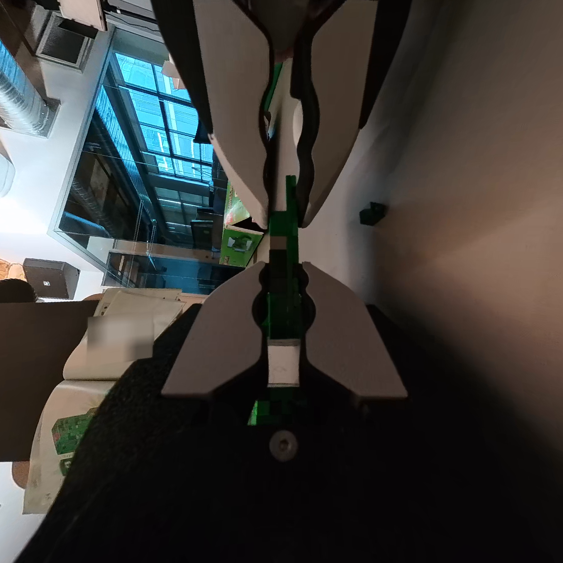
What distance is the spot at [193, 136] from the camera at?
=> 479.8 centimeters
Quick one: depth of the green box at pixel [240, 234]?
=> 45.4 centimeters
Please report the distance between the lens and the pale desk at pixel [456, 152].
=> 8.8 centimeters
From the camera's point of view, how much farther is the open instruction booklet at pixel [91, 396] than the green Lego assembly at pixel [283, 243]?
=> 26.4 centimeters
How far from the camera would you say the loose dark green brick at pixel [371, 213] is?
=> 12.2 centimeters
